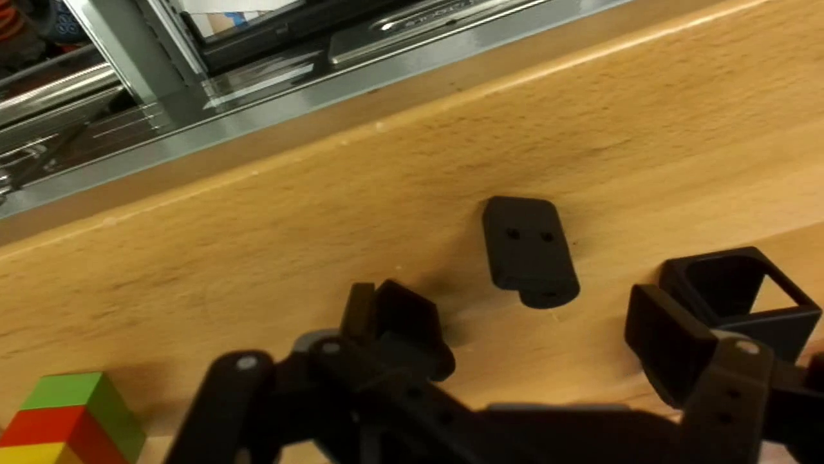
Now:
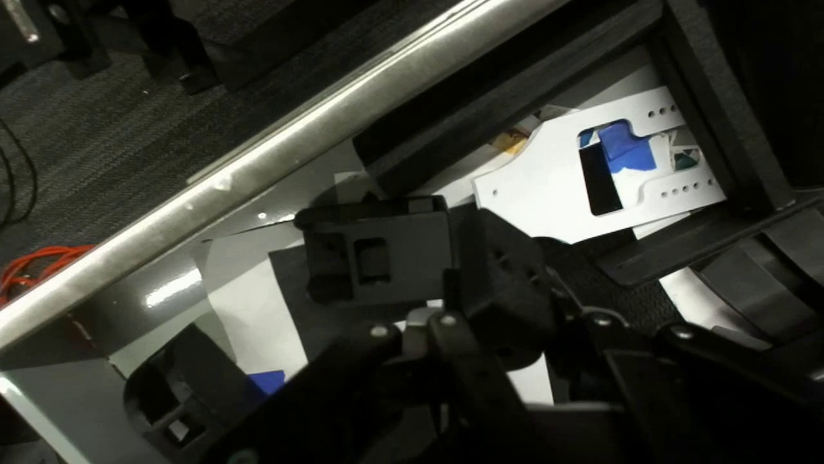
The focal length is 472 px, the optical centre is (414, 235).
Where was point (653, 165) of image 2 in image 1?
out of view
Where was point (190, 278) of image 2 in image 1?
out of view
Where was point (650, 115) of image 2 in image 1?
out of view
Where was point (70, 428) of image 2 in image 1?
out of view
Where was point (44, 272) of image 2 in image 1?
out of view
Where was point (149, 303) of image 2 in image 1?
out of view
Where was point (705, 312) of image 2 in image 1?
out of view
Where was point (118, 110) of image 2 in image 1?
out of view
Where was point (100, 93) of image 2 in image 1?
out of view
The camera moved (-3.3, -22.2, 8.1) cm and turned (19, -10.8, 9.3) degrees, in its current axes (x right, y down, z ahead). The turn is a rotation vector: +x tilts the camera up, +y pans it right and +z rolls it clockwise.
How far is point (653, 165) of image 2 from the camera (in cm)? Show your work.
Same point in image 1: out of view, so can't triangulate
Depth ~ 26.1 cm
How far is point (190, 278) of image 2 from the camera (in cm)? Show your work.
Same point in image 1: out of view, so can't triangulate
Depth ~ 28.8 cm
